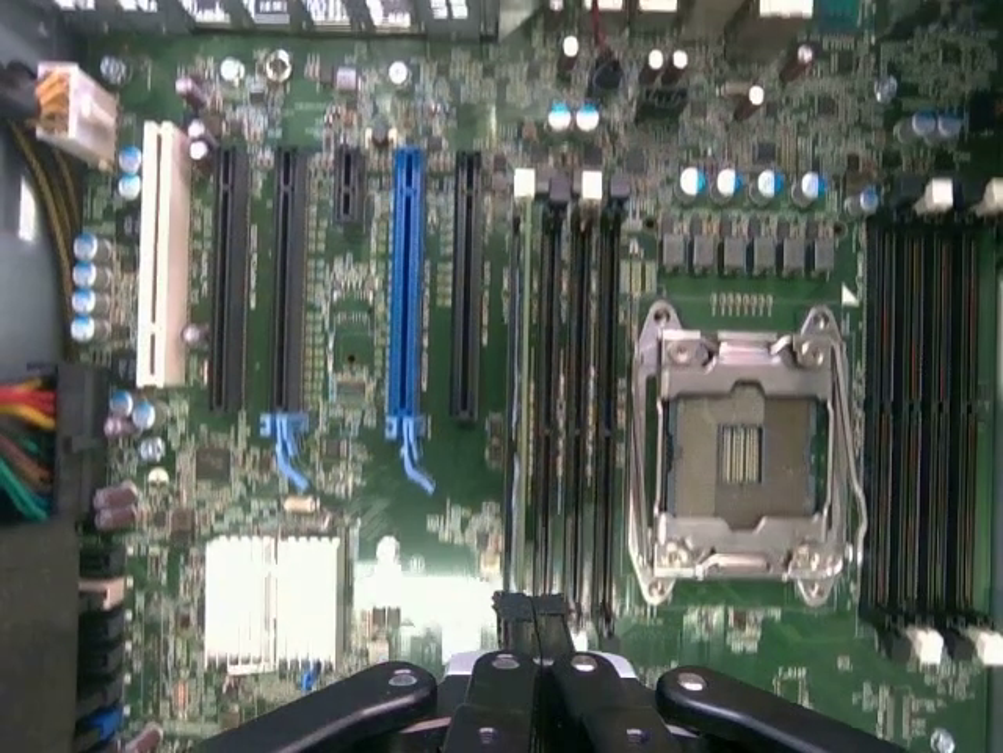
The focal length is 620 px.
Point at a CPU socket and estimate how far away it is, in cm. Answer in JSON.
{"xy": [746, 447], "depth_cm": 21.3}
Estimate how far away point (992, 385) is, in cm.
21.6
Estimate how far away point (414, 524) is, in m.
0.21
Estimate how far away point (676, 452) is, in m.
0.21
